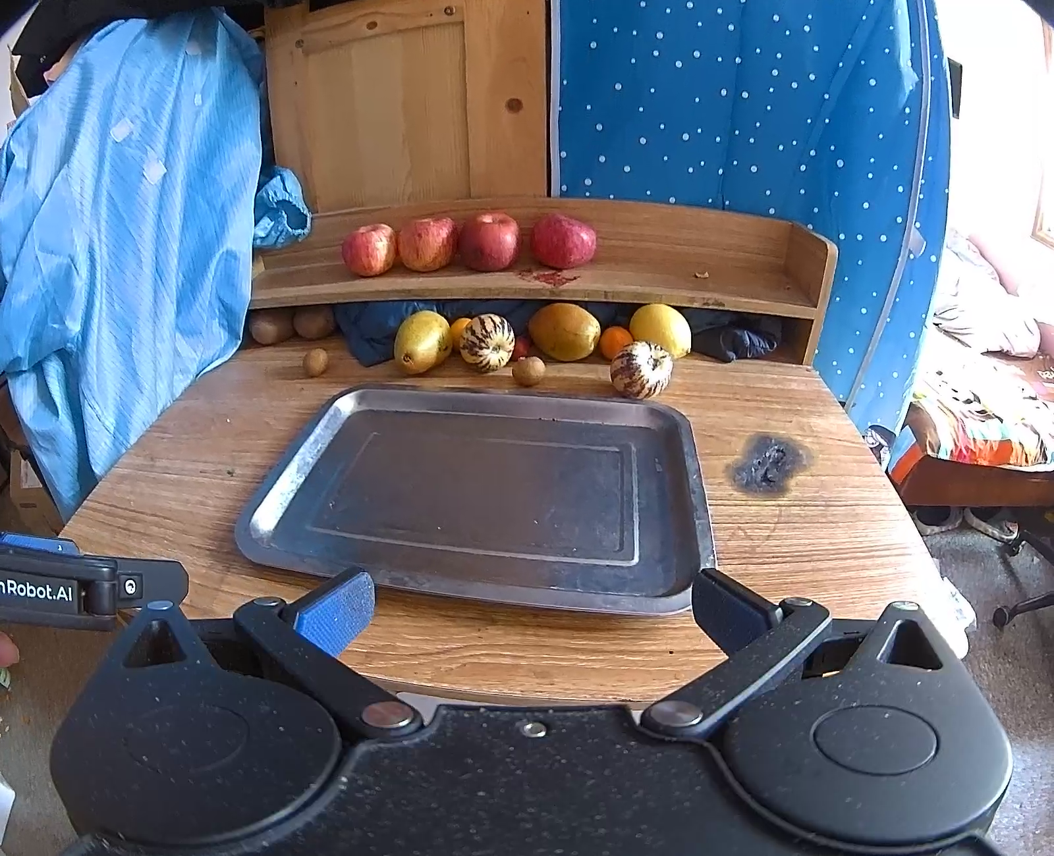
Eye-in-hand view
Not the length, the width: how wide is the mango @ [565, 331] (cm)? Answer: around 7.1 cm
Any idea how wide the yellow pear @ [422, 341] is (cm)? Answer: around 5.4 cm
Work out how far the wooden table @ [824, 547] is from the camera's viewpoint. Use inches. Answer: around 11.2 in
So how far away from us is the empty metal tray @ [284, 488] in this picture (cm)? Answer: around 32.9 cm
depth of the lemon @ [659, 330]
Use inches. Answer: around 17.8 in
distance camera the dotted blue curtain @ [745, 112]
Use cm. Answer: around 40.6 cm
